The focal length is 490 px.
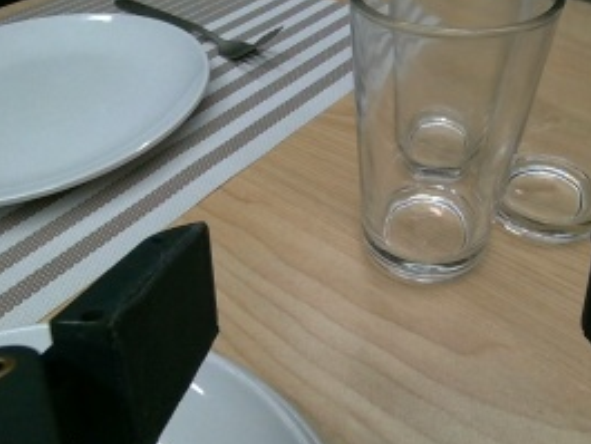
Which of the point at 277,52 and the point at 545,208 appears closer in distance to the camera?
the point at 545,208

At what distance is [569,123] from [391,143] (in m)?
0.07

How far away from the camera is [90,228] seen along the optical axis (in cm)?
24.3

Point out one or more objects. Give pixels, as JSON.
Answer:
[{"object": "glasses", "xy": [447, 123]}]

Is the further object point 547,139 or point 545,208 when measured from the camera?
point 545,208

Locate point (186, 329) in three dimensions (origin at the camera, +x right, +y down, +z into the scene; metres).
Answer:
(-0.019, 0.019, 0.088)

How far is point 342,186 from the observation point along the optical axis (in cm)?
24.6

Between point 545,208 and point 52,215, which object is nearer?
point 545,208

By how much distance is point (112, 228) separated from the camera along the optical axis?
0.24m

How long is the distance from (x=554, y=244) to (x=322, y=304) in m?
0.11

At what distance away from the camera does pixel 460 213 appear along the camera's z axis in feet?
0.56

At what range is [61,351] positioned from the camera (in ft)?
0.23

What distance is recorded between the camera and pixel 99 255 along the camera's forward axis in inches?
9.05

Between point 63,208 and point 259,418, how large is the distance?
16.3 centimetres

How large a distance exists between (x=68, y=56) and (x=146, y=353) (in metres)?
0.34

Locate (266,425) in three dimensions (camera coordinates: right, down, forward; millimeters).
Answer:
(-8, 60, 144)

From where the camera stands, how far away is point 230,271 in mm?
215

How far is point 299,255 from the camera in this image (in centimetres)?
21.7
